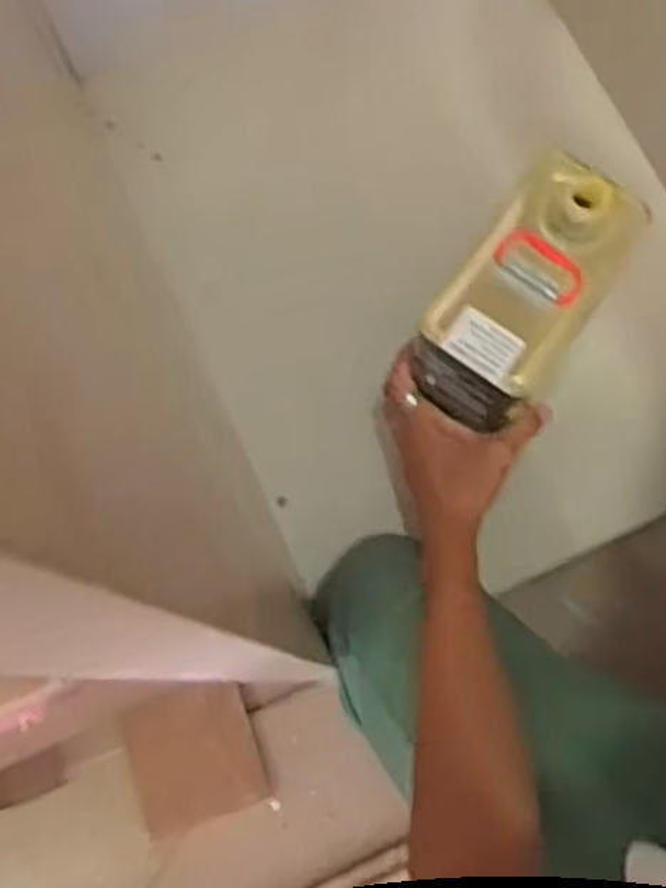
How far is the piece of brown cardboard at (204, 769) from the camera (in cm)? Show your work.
Edges: (174, 690), (210, 819)
True size: about 12.0 cm
Size in pixels = sqrt((210 - 174)^2 + (819 - 690)^2) = 134 px
Focal length: about 930 px
Distance = focal length * true size / size in pixels = 930 * 12.0 / 134 = 83.3 cm
